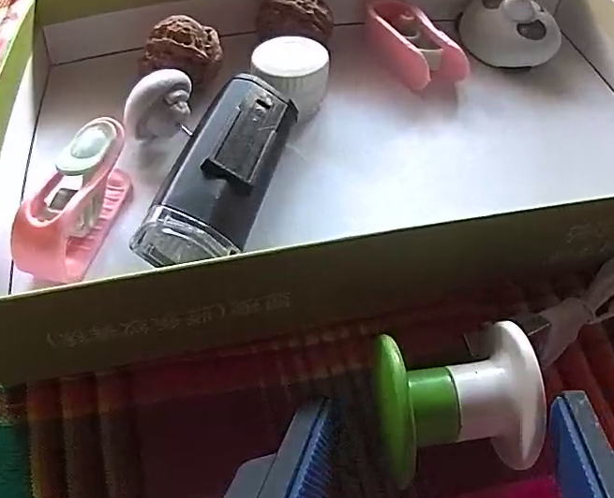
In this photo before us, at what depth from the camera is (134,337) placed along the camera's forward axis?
129mm

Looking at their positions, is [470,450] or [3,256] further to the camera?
[3,256]

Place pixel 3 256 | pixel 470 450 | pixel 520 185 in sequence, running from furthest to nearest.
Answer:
pixel 520 185 > pixel 3 256 > pixel 470 450

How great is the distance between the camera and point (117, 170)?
178 millimetres

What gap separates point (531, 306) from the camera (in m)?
0.153

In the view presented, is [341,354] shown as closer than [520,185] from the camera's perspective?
Yes

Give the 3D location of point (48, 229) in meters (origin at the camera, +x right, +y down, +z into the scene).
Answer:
(-0.067, -0.005, 0.139)

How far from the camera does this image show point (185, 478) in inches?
4.91

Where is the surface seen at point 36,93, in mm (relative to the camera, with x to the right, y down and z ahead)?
(-106, -58, 198)

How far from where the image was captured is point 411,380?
4.44 inches

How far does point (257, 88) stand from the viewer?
170 mm

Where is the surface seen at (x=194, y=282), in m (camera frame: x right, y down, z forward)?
(-0.024, 0.007, 0.119)

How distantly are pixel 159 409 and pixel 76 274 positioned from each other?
1.74 inches

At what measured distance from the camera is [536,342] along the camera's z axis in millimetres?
129

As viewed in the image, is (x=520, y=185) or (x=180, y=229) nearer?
(x=180, y=229)

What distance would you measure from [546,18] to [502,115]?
2.22 inches

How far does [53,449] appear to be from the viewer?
127 millimetres

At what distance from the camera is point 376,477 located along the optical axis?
12.5cm

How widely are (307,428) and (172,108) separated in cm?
11.3

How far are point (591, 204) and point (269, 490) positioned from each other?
0.330ft

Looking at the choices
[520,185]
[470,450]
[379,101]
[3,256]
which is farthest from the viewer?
[379,101]

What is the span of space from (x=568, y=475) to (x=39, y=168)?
17.9 centimetres

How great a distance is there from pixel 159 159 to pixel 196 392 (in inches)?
3.21
